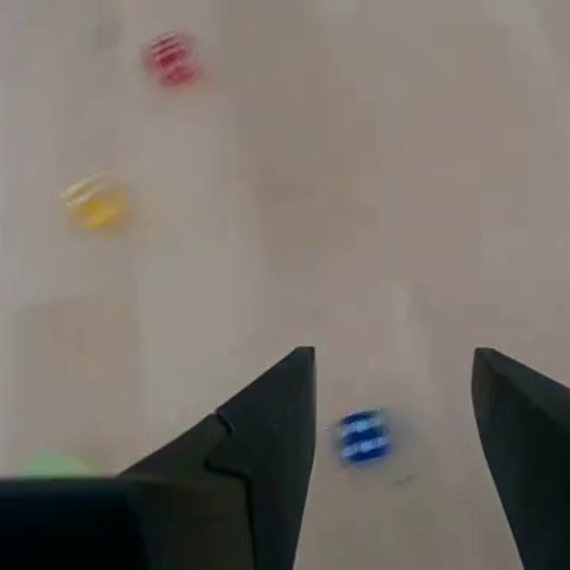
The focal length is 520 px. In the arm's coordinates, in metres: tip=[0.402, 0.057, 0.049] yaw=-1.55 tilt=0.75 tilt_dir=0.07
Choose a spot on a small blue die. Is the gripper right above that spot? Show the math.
Small blue die: pixel (360, 439)
Going straight down, the gripper lands at: (394, 413)
Gap right in the picture ≈ -0.010 m
Gap up in the picture ≈ -0.009 m
Picture right, in the arm's axes = (cos(yaw), sin(yaw)) = (cos(-1.55), sin(-1.55)) = (0.021, -1.000)
Picture up, in the arm's axes = (-sin(yaw), cos(yaw)) = (1.000, 0.021)
Move = gap right * picture right + gap up * picture up = -0.010 * (0.021, -1.000) + (-0.009) * (1.000, 0.021) = (-0.009, 0.010) m
New position = tip + move = (0.402, 0.057) + (-0.009, 0.010) = (0.393, 0.067) m
Length of the move = sqrt((-0.009)^2 + 0.010^2) = 0.013 m
Lined up (within 0.02 m)? 0.013 < 0.02, so yes
